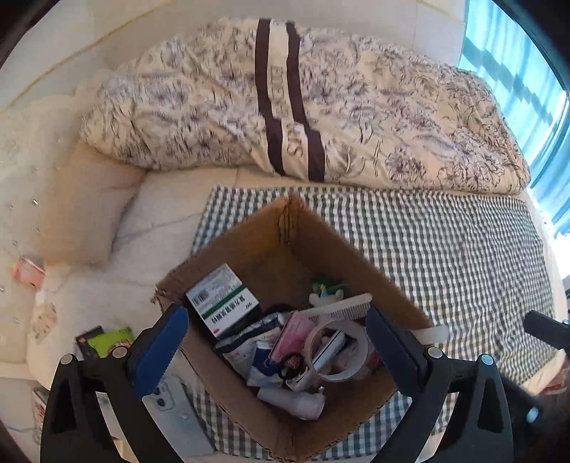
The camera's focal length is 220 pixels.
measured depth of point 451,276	34.5 cm
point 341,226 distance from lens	42.3 cm
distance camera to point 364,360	24.8 cm
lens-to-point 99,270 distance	41.5 cm
